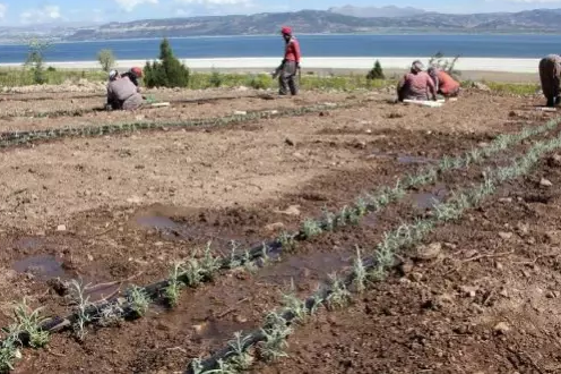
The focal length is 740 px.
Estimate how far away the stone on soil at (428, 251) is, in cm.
467.6
